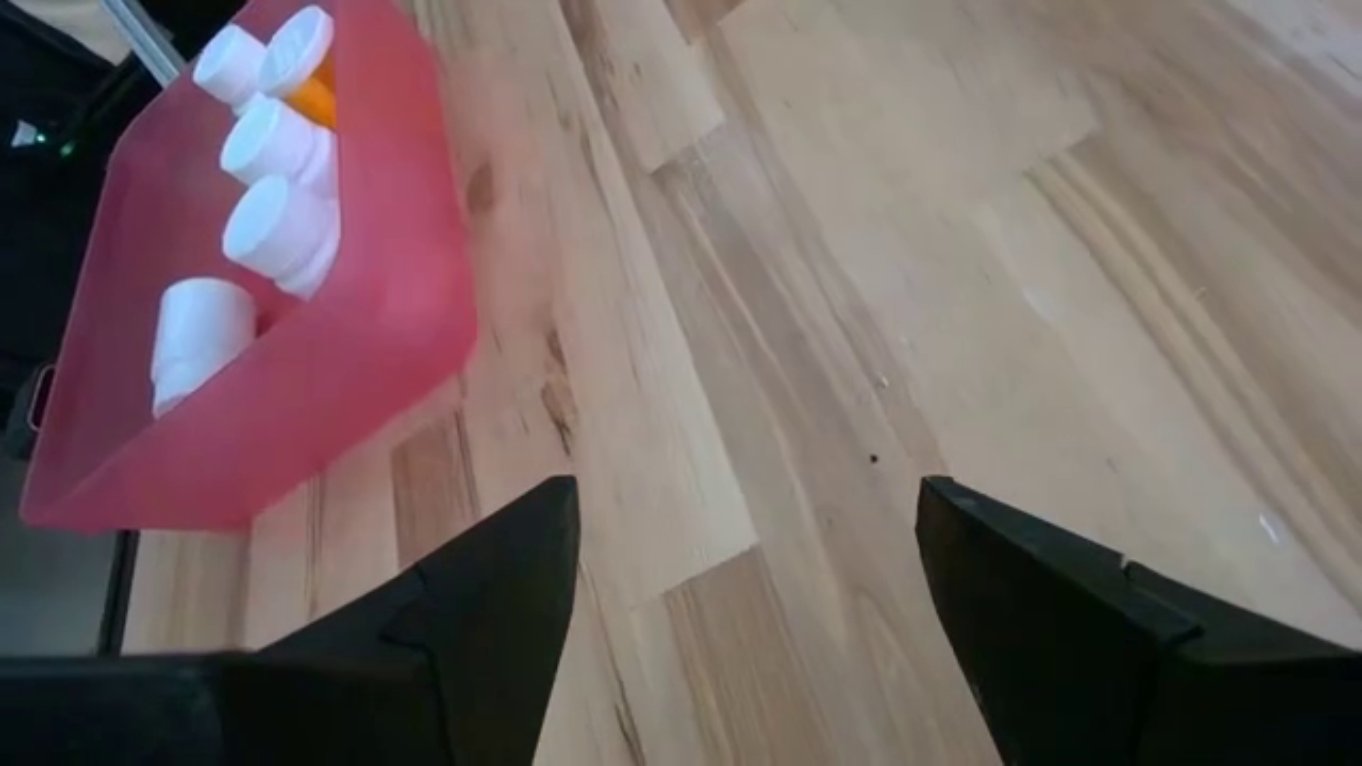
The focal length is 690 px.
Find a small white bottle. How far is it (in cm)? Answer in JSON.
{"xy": [281, 237], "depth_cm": 24.2}
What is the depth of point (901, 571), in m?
0.16
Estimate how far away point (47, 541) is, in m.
0.40
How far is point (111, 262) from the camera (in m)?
0.35
